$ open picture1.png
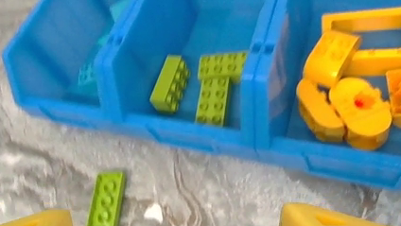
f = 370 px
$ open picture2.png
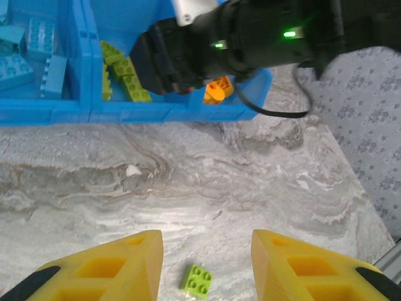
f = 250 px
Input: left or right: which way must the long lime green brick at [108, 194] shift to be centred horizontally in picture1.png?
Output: right
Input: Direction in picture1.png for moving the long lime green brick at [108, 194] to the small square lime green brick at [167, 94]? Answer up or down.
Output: up
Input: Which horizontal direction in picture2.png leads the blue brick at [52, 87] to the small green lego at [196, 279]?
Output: right
